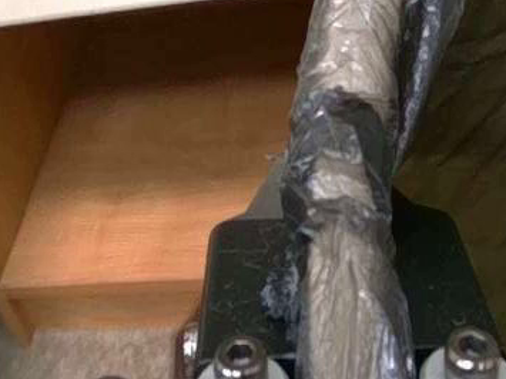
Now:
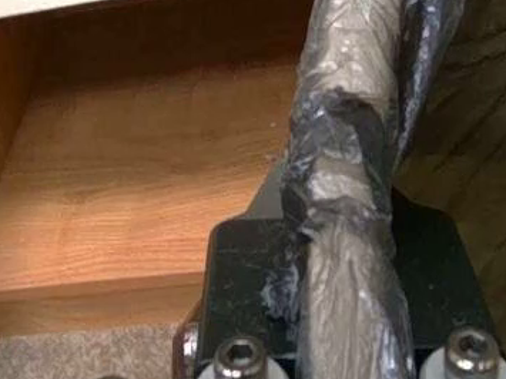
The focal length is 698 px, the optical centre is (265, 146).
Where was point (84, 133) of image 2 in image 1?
[122, 135]
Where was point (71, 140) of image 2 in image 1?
[109, 141]
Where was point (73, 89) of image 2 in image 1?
[111, 91]
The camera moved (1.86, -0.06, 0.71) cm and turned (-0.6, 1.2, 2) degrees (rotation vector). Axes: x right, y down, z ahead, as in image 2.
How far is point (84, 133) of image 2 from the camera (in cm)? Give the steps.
Same point in image 1: (122, 135)
Lens distortion: small
Corrected for the turn = (122, 135) rotated by (0.6, -1.2, -2) degrees = (106, 133)
Parallax in x = 106 - 84 = 22 px
Pixels from centre = 106 - 265 = -159 px
Depth = (focal length × move right - pixels from centre × move ahead) / parallax = (698 × 1.86 - (-159) × 0.71) / 22 = (1298.28 - (-112.89)) / 22 = 1411.17 / 22 = 64.1 cm
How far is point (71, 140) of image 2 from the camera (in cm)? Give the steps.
Same point in image 1: (109, 141)
Lens distortion: small
Corrected for the turn = (109, 141) rotated by (0.6, -1.2, -2) degrees = (93, 139)
Parallax in x = 93 - 71 = 22 px
Pixels from centre = 93 - 265 = -172 px
Depth = (focal length × move right - pixels from centre × move ahead) / parallax = (698 × 1.86 - (-172) × 0.71) / 22 = (1298.28 - (-122.12)) / 22 = 1420.4 / 22 = 64.6 cm
